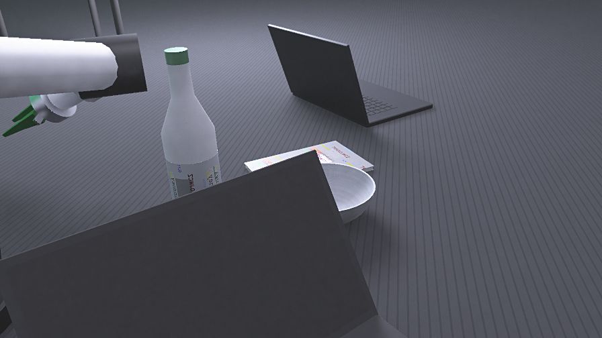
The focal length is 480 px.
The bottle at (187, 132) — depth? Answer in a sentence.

In camera coordinates, the bottle at (187, 132) has a depth of 656 mm.

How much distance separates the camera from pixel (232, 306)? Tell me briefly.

Pixel (232, 306) is at a depth of 503 mm.

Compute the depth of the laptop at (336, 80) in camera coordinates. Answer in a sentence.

The estimated depth of the laptop at (336, 80) from the camera is 1155 mm.

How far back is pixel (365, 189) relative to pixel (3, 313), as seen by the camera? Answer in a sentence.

Pixel (365, 189) is farther from the camera than pixel (3, 313) by 227 mm.

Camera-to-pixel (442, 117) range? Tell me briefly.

The picture puts pixel (442, 117) at a depth of 1210 mm.

